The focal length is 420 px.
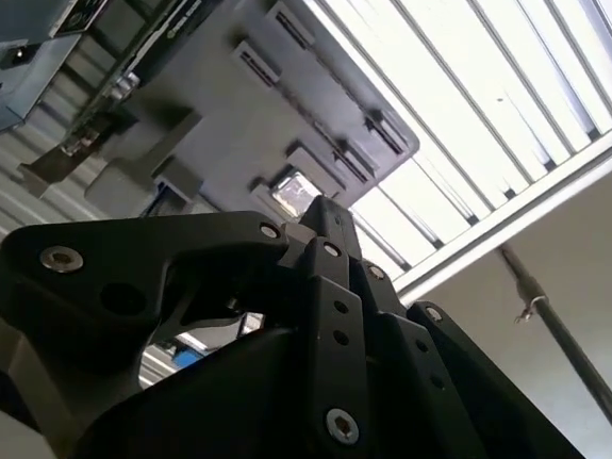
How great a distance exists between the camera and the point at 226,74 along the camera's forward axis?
0.322 metres

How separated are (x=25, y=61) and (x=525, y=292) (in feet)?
1.917

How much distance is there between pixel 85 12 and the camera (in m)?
0.283

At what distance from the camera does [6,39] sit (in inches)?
8.97

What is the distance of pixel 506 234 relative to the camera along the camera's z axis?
0.392 m

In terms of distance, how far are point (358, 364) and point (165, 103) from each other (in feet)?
1.025

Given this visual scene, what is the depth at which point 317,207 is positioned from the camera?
0.153 m

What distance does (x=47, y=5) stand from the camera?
9.28 inches

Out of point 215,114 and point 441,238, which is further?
point 441,238

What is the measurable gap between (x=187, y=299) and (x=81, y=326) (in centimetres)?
3.3

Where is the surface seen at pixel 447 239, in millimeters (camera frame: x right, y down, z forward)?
(136, 9, 401)

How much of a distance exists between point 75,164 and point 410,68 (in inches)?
9.82

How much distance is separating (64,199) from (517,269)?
0.560 meters

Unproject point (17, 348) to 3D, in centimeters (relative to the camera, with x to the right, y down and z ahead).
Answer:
(-4.8, 2.0, 7.0)

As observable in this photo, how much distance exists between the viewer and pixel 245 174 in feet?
1.196

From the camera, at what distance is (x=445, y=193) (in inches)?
14.82

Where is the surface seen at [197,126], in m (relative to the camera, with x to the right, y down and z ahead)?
(-0.088, -0.084, 0.344)

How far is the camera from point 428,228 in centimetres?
39.6

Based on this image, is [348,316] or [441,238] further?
[441,238]

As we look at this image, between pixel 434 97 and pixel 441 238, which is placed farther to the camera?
pixel 441 238

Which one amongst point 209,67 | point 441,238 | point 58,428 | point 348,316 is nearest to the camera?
point 58,428

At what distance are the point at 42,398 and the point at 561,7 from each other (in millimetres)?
373

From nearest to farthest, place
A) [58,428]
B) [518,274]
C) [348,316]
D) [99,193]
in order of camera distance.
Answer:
[58,428]
[348,316]
[99,193]
[518,274]
